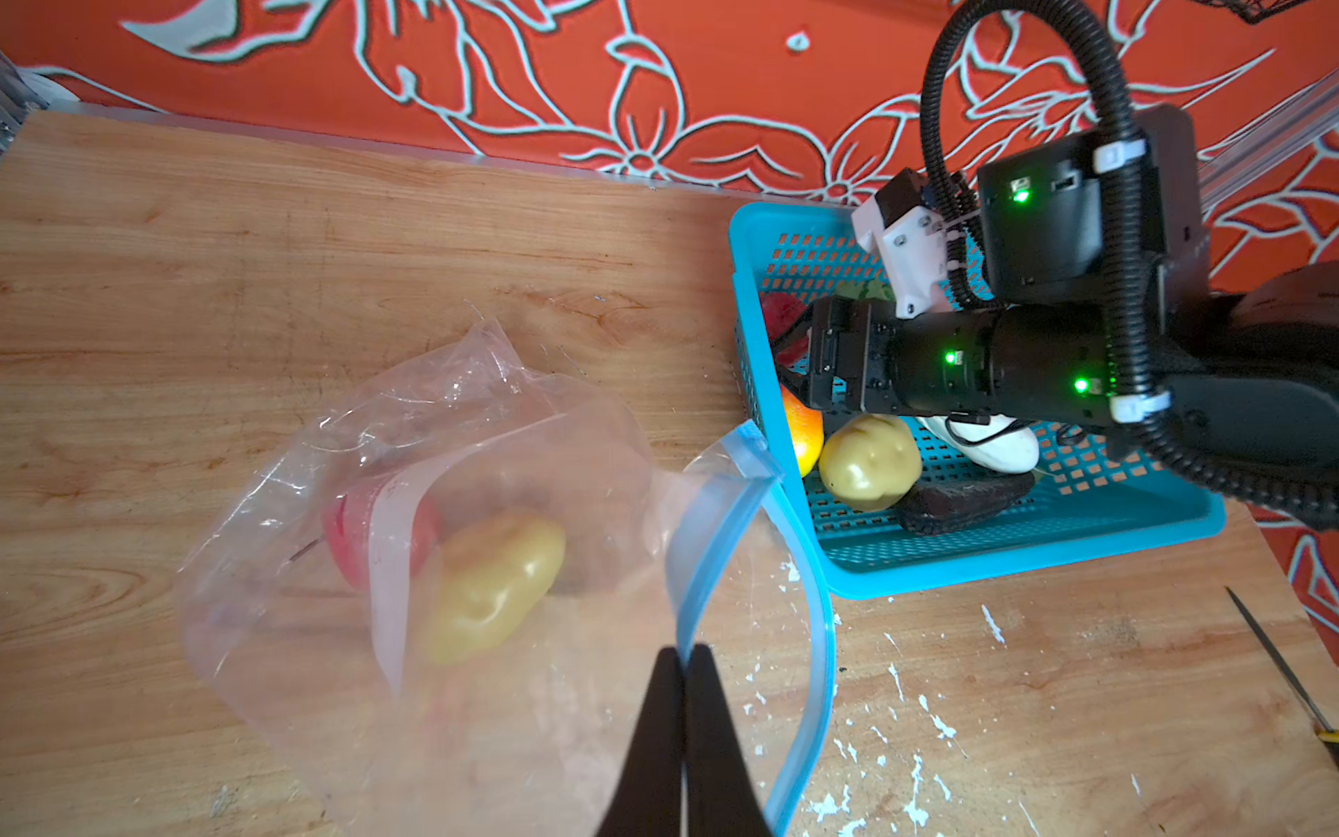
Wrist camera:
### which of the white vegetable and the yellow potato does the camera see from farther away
The white vegetable

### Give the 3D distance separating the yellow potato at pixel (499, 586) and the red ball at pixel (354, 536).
83 millimetres

